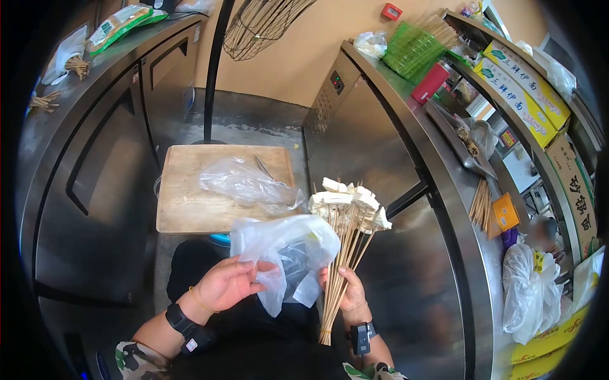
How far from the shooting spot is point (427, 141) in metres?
0.42

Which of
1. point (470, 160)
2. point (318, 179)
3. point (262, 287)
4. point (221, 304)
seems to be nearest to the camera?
point (221, 304)

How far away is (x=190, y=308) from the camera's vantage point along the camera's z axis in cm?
21.7

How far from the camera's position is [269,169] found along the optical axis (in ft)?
2.30

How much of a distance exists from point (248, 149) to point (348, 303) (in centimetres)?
62.2

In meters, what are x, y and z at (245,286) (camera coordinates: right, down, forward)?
(-0.112, 0.154, 0.289)

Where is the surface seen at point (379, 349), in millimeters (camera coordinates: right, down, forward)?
(140, 323, 292)

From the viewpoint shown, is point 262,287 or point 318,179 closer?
point 262,287

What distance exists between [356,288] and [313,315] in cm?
18.1

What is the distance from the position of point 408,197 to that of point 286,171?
444 millimetres

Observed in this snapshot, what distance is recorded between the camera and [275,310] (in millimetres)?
335

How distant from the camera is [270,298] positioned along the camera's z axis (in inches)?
13.13

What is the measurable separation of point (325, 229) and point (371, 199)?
0.522 ft

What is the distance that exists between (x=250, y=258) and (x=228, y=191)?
0.929ft

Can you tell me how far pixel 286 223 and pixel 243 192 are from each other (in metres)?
0.24

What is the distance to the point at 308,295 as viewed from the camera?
1.245 ft

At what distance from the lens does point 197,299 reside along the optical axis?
8.85 inches

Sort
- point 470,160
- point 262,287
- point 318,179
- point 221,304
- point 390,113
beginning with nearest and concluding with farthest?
point 221,304 → point 262,287 → point 470,160 → point 390,113 → point 318,179

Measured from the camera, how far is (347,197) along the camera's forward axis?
0.38 m

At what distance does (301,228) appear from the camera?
1.049ft

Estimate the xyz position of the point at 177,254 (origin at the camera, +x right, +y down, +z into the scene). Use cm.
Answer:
(-39.6, 17.6, 45.1)

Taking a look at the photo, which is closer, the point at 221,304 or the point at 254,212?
the point at 221,304

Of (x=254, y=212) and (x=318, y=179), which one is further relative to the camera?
(x=318, y=179)
